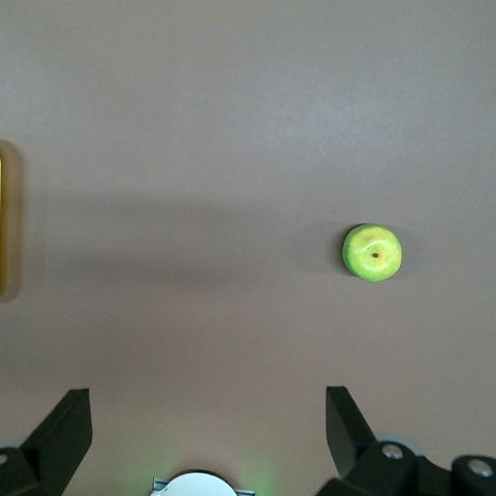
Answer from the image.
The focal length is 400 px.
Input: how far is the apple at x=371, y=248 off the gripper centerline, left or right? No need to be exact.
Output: right: 8 inches
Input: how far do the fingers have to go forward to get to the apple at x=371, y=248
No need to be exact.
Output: 15 inches
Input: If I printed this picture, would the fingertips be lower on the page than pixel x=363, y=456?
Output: no
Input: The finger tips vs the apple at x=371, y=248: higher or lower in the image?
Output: lower
